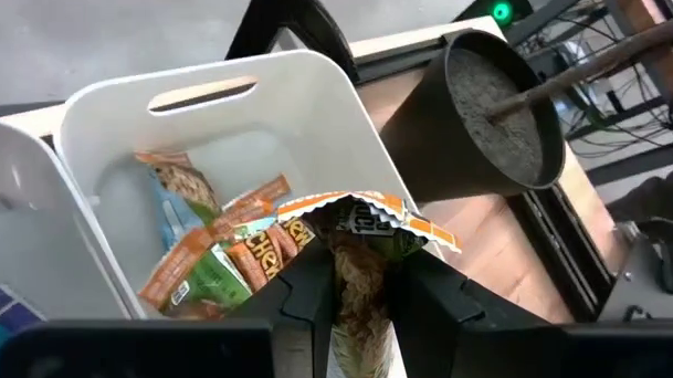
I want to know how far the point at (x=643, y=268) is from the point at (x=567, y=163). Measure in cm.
14.8 centimeters.
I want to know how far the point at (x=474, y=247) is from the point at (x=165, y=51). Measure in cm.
108.9 centimeters.
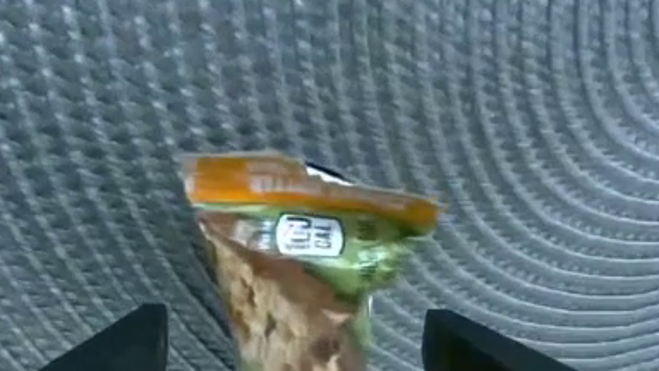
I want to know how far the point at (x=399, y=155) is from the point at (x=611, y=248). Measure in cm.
7.2 centimeters.
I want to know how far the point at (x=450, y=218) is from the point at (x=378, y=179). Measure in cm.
2.2 centimeters.
